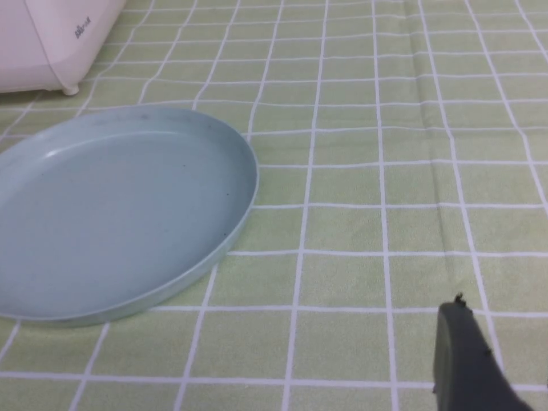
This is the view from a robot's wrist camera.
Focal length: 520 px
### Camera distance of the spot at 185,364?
24.8 cm, roughly.

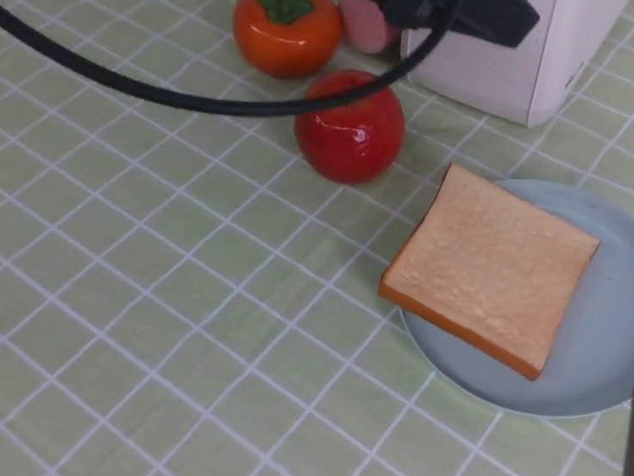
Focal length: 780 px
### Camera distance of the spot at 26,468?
48.2 cm, roughly.

